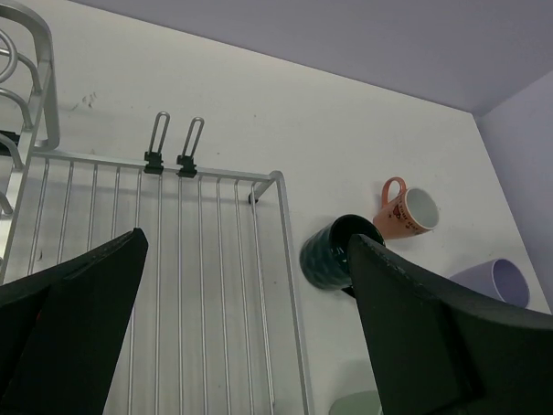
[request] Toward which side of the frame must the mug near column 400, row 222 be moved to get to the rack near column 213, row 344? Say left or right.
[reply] Left.
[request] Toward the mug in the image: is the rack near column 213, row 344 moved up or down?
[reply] Up.
